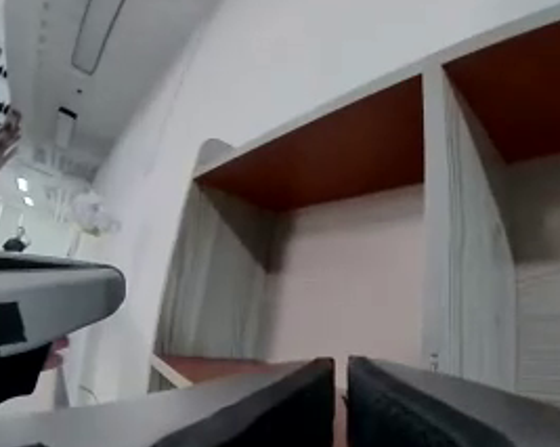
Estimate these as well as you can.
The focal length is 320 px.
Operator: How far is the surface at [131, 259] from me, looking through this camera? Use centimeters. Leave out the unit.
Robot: 117.5
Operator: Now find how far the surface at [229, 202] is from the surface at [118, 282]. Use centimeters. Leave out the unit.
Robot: 23.7
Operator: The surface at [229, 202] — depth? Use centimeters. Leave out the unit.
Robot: 40.5
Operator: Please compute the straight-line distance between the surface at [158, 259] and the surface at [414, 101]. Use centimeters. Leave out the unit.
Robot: 86.3
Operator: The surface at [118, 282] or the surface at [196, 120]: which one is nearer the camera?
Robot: surface at [118, 282]
